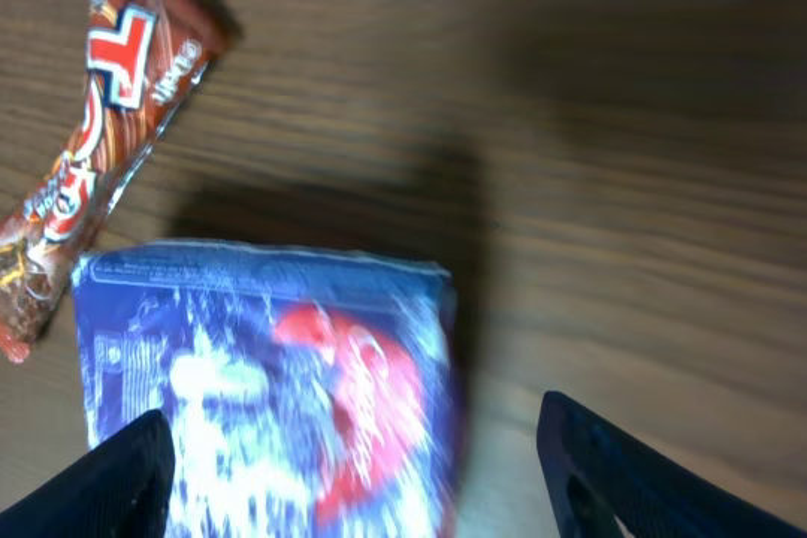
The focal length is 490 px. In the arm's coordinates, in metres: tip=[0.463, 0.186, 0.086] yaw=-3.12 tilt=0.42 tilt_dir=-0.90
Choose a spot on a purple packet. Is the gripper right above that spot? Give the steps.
Purple packet: at (275, 342)
Spot straight below the gripper: (373, 392)
Offset right in the picture ~ -0.027 m
Offset up in the picture ~ 0.011 m
Picture right, in the arm's axes = (cos(yaw), sin(yaw)) = (cos(-3.12), sin(-3.12)) = (-1.000, -0.022)
Picture up, in the arm's axes = (-sin(yaw), cos(yaw)) = (0.022, -1.000)
Move = offset right * picture right + offset up * picture up = -0.027 * (-1.000, -0.022) + 0.011 * (0.022, -1.000) = (0.027, -0.010) m
Goal = tip + move = (0.463, 0.186) + (0.027, -0.010) = (0.490, 0.176) m
Length of the move = sqrt(0.027**2 + (-0.010)**2) = 0.029 m
Lined up (within 0.02 m)? 0.029 >= 0.02, so no
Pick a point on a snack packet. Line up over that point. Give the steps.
Snack packet: at (156, 38)
Spot straight below the gripper: (373, 392)
Offset right in the picture ~ -0.081 m
Offset up in the picture ~ 0.104 m
Picture right, in the arm's axes = (cos(yaw), sin(yaw)) = (cos(-3.12), sin(-3.12)) = (-1.000, -0.022)
Picture up, in the arm's axes = (-sin(yaw), cos(yaw)) = (0.022, -1.000)
Move = offset right * picture right + offset up * picture up = -0.081 * (-1.000, -0.022) + 0.104 * (0.022, -1.000) = (0.083, -0.102) m
Goal = tip + move = (0.463, 0.186) + (0.083, -0.102) = (0.546, 0.084) m
Length of the move = sqrt(0.083**2 + (-0.102)**2) = 0.132 m
Lined up already (within 0.02 m)? 0.132 >= 0.02, so no
